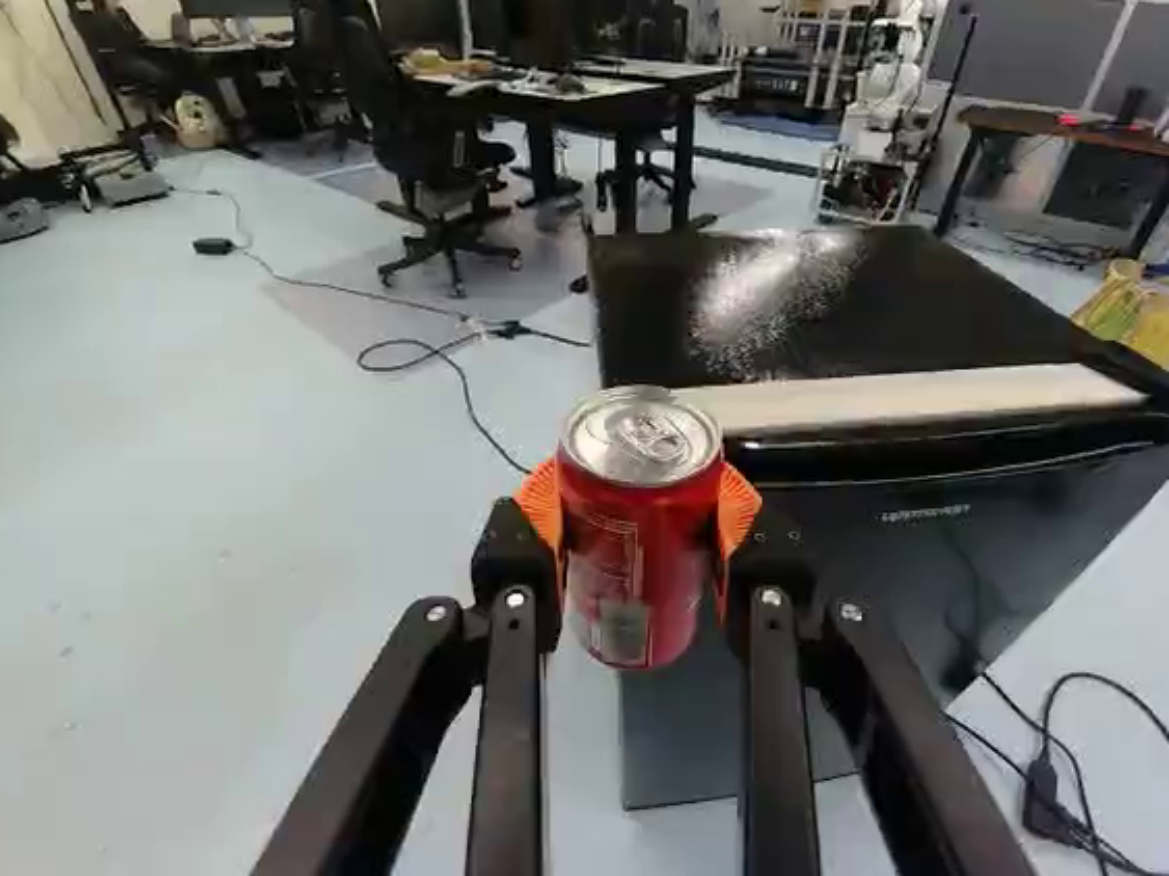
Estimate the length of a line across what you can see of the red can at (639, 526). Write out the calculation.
Physical span ≈ 11.3 cm
Edges: (639, 387), (639, 667)
Span in the image = 667 - 387 = 280 px
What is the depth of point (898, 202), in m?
2.667
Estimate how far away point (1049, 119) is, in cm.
244.6
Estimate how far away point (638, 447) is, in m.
0.167
